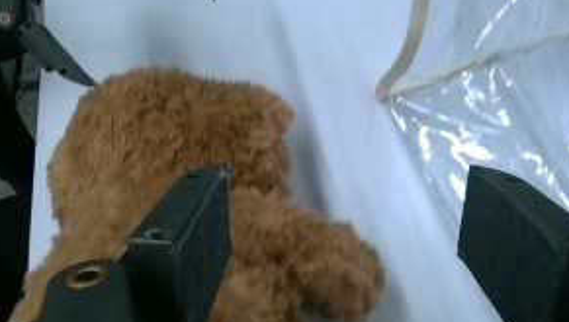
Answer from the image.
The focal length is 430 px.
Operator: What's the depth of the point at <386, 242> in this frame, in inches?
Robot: Approximately 11.2 inches.
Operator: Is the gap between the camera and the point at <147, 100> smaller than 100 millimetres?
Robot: no
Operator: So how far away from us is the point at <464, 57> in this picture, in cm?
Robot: 35.5 centimetres or so.
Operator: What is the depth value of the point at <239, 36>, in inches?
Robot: 15.8 inches from the camera.
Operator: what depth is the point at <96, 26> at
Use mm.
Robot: I'd say 432 millimetres.
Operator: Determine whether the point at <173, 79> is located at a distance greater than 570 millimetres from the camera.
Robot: no
